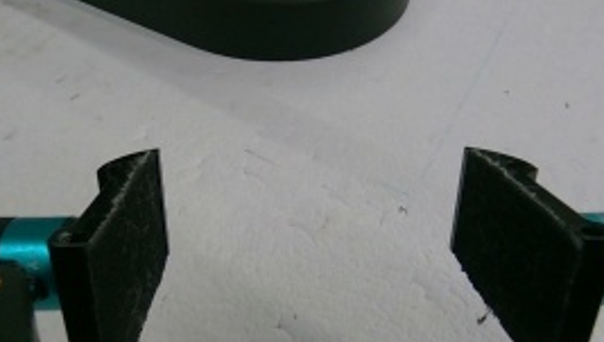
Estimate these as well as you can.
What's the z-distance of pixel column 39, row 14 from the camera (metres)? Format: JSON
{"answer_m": 0.253}
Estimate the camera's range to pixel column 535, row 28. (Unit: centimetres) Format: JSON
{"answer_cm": 26.4}
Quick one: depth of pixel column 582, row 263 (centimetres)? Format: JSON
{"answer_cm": 7.5}
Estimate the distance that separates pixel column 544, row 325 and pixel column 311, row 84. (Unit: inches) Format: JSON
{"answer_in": 6.3}
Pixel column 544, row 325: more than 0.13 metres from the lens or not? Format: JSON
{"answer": false}
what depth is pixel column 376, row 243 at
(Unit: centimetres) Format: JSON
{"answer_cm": 17.0}
